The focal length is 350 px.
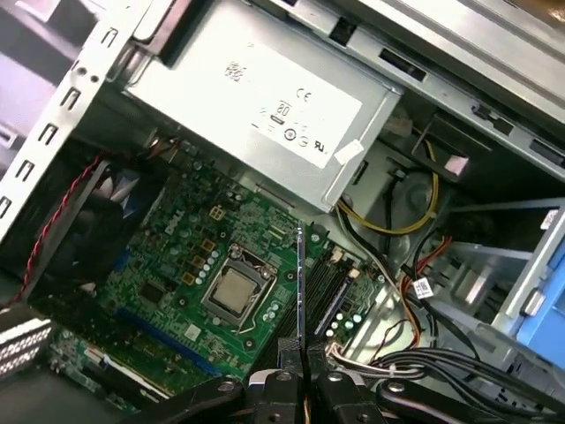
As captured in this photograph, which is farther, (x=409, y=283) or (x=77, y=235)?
(x=409, y=283)

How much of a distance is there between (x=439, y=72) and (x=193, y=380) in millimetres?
285

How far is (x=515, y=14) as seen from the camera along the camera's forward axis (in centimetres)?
17.2

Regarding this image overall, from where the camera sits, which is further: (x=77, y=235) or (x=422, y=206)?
(x=422, y=206)

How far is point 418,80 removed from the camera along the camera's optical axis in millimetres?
182

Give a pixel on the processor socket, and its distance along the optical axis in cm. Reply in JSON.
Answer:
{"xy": [235, 286], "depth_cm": 32.6}

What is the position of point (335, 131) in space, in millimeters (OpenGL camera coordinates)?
(30, 46, -191)

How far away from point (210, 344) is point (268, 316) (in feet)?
0.202

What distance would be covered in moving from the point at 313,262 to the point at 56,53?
1.047 ft

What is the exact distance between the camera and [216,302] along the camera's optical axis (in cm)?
32.7

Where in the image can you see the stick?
(301, 283)

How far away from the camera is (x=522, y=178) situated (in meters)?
0.222

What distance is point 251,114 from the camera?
193 mm

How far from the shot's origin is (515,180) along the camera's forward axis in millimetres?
232

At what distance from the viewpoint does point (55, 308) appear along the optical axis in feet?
0.902

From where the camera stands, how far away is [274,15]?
19.2 cm

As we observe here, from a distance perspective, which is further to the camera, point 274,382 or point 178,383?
point 178,383

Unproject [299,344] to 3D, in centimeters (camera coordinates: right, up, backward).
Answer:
(0.8, -5.3, -14.6)

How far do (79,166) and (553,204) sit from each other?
0.893ft
